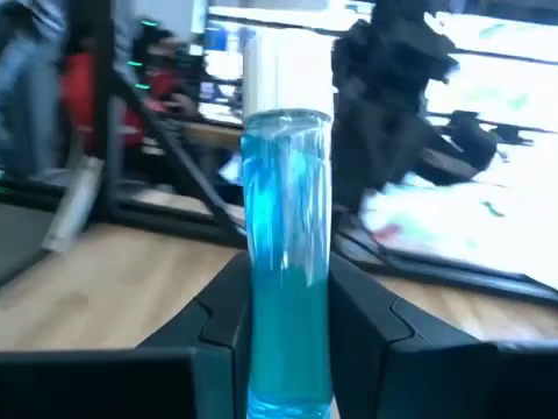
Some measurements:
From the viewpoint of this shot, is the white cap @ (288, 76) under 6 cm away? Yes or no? No
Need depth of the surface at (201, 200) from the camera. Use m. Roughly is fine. Maybe 0.59 m.
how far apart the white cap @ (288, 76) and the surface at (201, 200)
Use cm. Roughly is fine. About 52 cm, straight-line.
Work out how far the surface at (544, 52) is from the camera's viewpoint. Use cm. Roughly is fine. Roughly 376 cm.
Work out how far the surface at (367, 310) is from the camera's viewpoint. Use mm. Approximately 72 mm.
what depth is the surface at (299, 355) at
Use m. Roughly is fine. 0.08 m or so.
